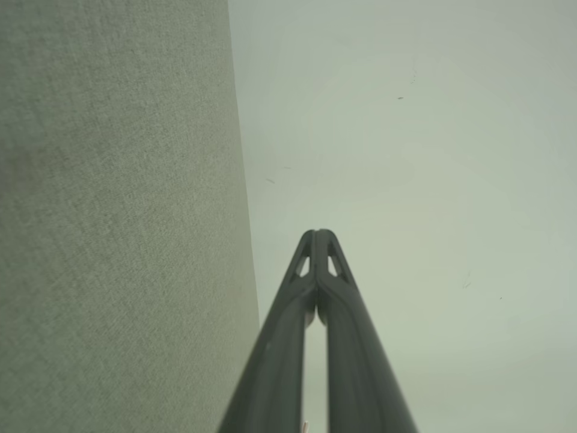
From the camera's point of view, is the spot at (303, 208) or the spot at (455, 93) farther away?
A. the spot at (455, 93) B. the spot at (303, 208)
B

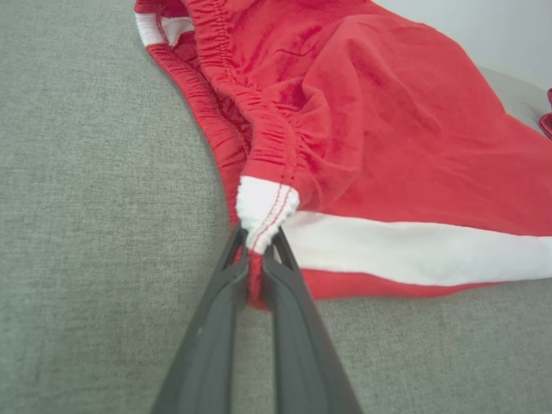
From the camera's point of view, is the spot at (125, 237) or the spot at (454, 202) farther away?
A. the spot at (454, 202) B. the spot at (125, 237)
A

